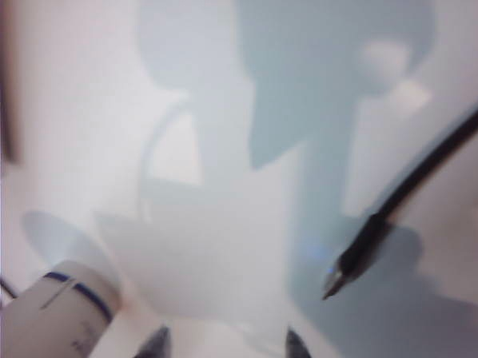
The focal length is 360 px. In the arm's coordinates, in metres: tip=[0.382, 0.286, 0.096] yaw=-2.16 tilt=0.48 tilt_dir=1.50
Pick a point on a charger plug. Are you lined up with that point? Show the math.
Charger plug: at (352, 268)
Going straight down, the gripper lands at: (303, 193)
Error right in the image ≈ 0.024 m
Error up in the image ≈ -0.019 m
Image right, in the arm's axes = (cos(yaw), sin(yaw)) = (cos(-2.16), sin(-2.16)) = (-0.556, -0.831)
Image up, in the arm's axes = (-sin(yaw), cos(yaw)) = (0.831, -0.556)
Move = error right · image right + error up · image up = 0.024 · (-0.556, -0.831) + (-0.019) · (0.831, -0.556) = (-0.029, -0.009) m
New position = tip + move = (0.382, 0.286) + (-0.029, -0.009) = (0.353, 0.277) m
Distance to move = √((-0.029)² + (-0.009)²) = 0.030 m
Lined up (within 0.02 m)? 0.030 ≥ 0.02, so no
